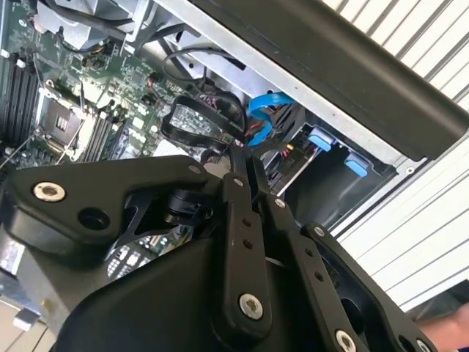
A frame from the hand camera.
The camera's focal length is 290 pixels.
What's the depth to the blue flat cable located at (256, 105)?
195 mm
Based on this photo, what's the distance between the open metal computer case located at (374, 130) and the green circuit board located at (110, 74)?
314 mm
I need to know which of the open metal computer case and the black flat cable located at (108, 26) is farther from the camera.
The black flat cable
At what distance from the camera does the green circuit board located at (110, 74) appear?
356 mm
